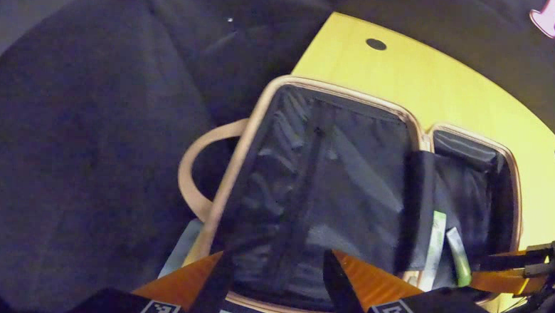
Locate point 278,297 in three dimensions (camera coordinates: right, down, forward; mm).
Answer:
(1, 158, 185)

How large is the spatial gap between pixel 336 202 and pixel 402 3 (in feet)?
1.80

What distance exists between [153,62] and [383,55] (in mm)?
536

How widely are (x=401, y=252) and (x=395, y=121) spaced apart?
0.658 ft

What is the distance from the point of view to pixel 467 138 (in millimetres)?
275

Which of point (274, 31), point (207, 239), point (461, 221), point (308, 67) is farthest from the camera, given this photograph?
point (274, 31)

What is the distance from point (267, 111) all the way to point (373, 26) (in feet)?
1.65

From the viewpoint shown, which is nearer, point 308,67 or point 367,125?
point 367,125

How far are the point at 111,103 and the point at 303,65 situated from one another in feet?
1.40

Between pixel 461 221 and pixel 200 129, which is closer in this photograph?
pixel 461 221

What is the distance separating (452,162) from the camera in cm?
30.5

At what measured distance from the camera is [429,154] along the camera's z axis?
0.25 meters

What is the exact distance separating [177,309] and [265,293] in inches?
5.95

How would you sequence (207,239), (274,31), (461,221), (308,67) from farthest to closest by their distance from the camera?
1. (274,31)
2. (308,67)
3. (461,221)
4. (207,239)

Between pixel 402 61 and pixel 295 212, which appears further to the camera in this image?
pixel 402 61

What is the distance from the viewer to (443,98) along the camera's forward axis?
1.331 feet

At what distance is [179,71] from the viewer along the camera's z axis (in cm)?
48.2

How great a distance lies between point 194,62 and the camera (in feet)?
1.63

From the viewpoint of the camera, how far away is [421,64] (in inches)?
17.65

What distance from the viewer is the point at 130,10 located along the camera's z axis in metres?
0.29

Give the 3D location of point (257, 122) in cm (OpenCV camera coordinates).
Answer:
(-2.4, -4.7, 26.9)

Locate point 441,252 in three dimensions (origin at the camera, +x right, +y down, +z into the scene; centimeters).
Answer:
(22.8, 15.3, 22.9)

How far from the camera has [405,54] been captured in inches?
18.14
